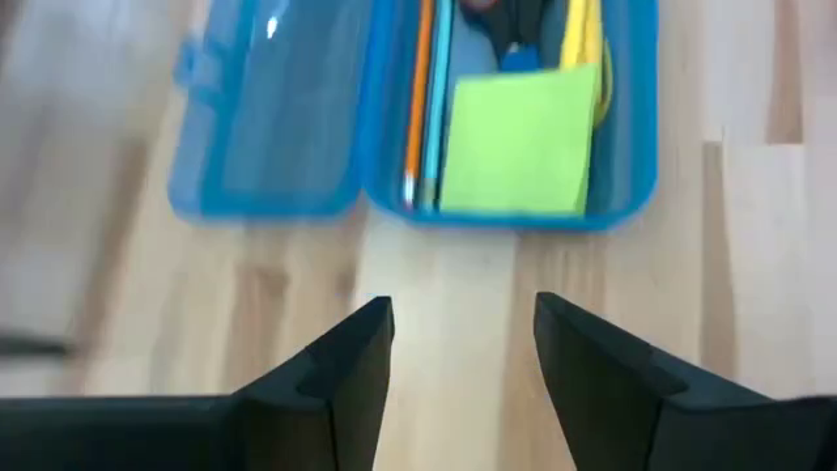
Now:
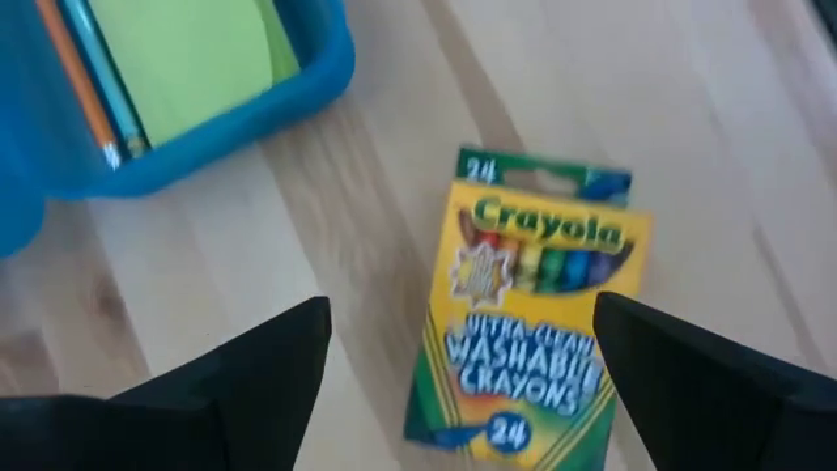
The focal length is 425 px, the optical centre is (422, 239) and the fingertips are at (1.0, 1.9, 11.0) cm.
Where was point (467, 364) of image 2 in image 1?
out of view
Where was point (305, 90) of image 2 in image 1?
[577, 225]
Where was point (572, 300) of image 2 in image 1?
out of view
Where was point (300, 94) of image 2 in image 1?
[572, 226]
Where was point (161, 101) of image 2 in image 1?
[467, 173]
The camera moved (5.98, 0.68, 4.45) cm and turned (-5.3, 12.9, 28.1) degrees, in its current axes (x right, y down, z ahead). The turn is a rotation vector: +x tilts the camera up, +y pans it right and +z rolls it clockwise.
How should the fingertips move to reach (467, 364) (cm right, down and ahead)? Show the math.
Same point in image 1: out of view, so can't triangulate
Estimated depth ≈ 14.2 cm
Right of the camera = (x - centre x) · depth / focal length = (467 - 422) · 14.2 / 425 = 1.5 cm
Down from the camera = (y - centre y) · depth / focal length = (364 - 239) · 14.2 / 425 = 4.2 cm
From the fingertips = (right, down, depth) - fingertips = (1.5, 4.2, 14.2) - (1.0, 1.9, 11.0) = (0.5, 2.3, 3.2) cm
Is that point where the fingertips would close? no
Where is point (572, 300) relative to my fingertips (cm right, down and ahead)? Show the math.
Same point in image 1: out of view, so can't triangulate
Estimated depth ≈ 13.9 cm
Right of the camera = (x - centre x) · depth / focal length = (572 - 422) · 13.9 / 425 = 4.9 cm
Down from the camera = (y - centre y) · depth / focal length = (300 - 239) · 13.9 / 425 = 2.0 cm
From the fingertips = (right, down, depth) - fingertips = (4.9, 2.0, 13.9) - (1.0, 1.9, 11.0) = (3.9, 0.1, 2.9) cm
Is that point where the fingertips would close? no
